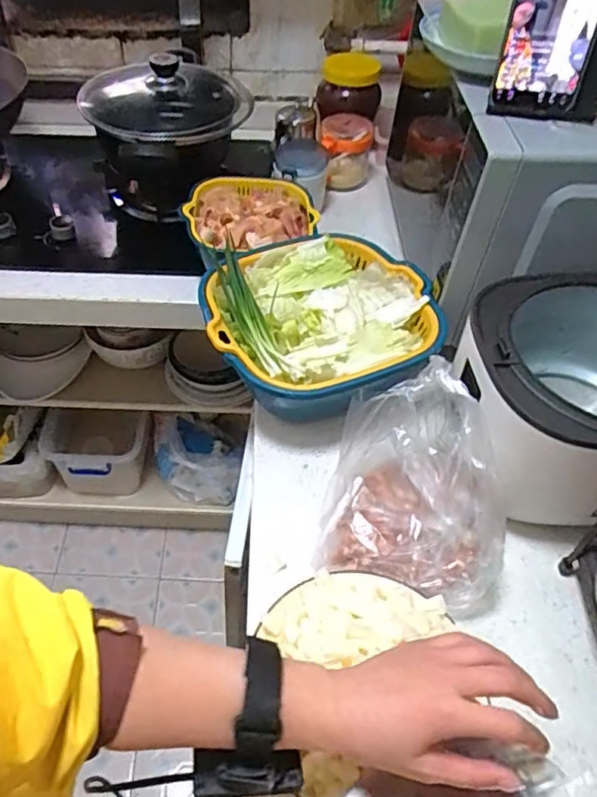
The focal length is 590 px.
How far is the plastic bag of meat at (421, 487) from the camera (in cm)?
55.3
